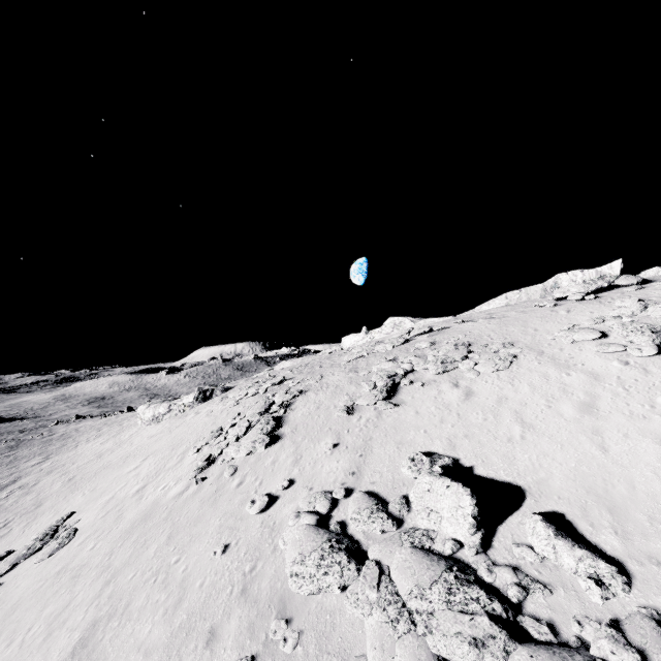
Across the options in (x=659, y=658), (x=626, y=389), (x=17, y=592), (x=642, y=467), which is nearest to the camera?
(x=659, y=658)

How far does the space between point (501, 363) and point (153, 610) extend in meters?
17.3

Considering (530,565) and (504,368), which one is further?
(504,368)

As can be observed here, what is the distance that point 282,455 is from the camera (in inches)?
638

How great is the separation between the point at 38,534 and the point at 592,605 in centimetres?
2497

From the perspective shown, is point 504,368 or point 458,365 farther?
point 458,365

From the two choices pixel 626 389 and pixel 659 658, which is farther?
pixel 626 389

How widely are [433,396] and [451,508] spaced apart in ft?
24.7

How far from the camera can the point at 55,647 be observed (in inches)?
420

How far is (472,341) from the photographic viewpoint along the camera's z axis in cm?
2097

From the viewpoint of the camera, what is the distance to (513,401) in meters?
14.3

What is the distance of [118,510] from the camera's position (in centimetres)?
1795

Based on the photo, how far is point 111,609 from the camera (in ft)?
36.8

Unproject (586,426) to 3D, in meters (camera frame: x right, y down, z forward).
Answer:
(9.07, 3.39, 11.73)

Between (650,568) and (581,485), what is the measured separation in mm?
2503

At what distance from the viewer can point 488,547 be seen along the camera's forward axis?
8953 mm

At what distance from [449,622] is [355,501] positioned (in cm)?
468

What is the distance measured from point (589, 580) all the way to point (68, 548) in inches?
830

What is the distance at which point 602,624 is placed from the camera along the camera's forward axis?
21.8 feet

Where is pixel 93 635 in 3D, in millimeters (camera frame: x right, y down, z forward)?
(-7508, 9667, 10469)

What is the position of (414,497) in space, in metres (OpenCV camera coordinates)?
(2.79, 5.53, 10.95)

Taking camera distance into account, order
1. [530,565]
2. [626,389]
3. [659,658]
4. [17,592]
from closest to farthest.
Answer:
[659,658] → [530,565] → [626,389] → [17,592]

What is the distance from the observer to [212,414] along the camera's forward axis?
28938 millimetres
